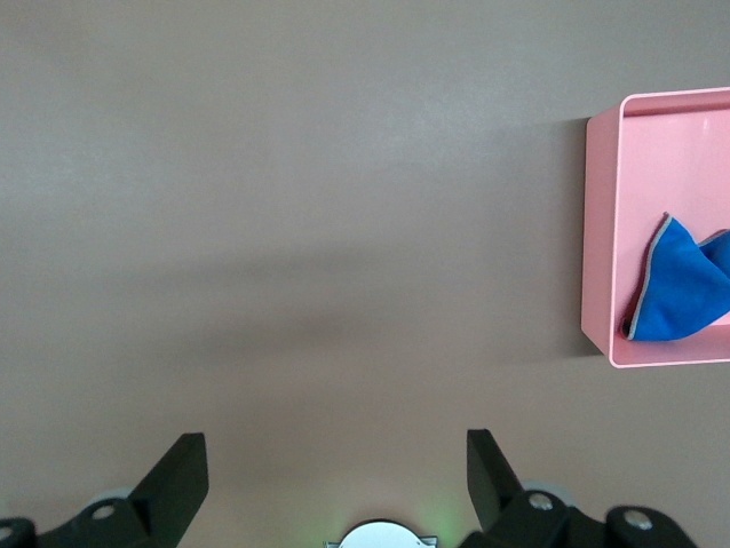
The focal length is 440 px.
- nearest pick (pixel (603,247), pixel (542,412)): pixel (603,247)
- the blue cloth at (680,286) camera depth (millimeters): 564
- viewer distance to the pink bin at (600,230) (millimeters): 558
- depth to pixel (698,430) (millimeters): 665
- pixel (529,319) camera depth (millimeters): 639
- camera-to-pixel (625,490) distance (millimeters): 691
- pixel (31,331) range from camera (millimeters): 671
